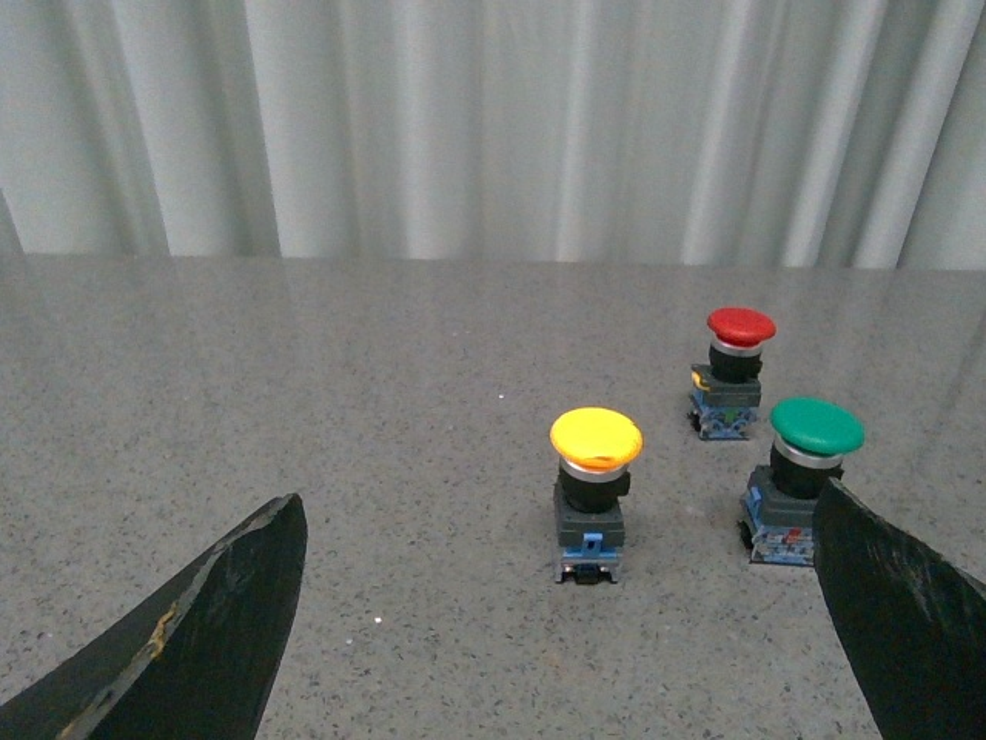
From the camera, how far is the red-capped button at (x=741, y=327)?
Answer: 13.7 inches.
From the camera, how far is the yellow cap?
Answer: 10.0 inches.
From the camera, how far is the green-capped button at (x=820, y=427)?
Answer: 10.3 inches.
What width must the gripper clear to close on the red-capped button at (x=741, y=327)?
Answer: 1.4 inches.
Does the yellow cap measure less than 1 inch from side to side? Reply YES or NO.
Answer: NO.
